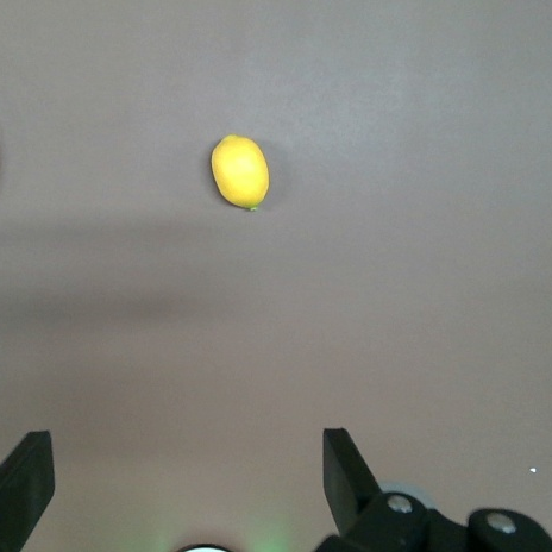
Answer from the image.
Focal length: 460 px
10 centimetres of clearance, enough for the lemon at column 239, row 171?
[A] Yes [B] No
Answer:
[A] Yes
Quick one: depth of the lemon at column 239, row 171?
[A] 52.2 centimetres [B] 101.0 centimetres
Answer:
[A] 52.2 centimetres
